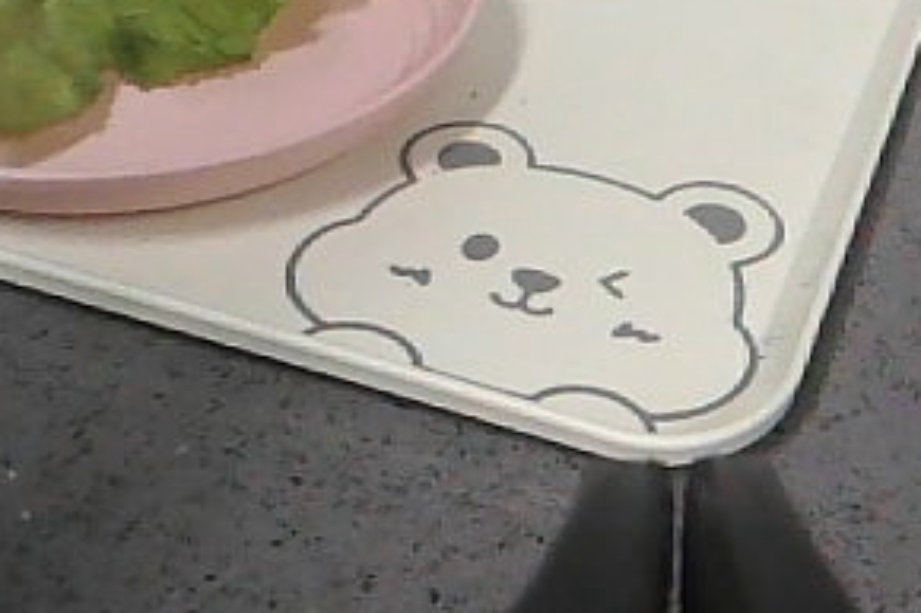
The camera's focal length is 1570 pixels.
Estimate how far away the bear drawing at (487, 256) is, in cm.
39.7
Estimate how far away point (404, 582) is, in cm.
31.2
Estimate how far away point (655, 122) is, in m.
0.450
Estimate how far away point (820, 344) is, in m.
0.384
